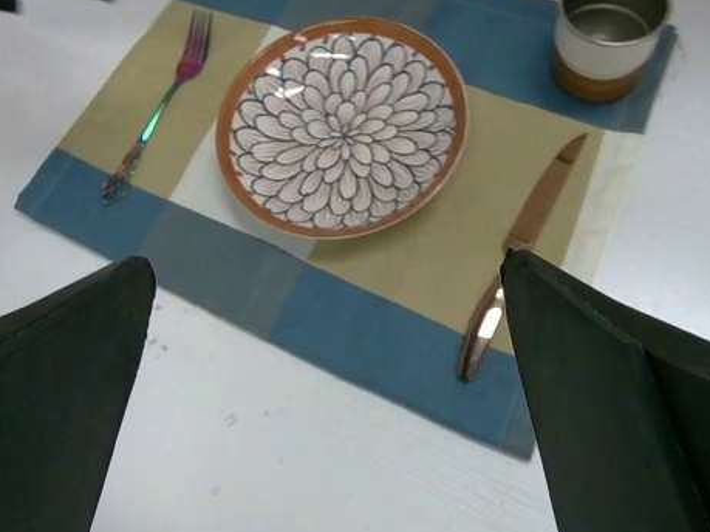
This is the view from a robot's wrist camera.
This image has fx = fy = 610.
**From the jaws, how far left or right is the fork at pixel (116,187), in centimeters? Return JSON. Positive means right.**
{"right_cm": -19.5}

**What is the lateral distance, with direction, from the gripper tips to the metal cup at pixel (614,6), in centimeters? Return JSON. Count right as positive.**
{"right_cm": 21.6}

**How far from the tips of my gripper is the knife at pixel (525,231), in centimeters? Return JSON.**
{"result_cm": 33.3}

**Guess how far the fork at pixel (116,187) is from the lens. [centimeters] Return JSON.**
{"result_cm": 53.2}

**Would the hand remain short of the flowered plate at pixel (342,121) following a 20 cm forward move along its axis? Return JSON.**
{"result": true}

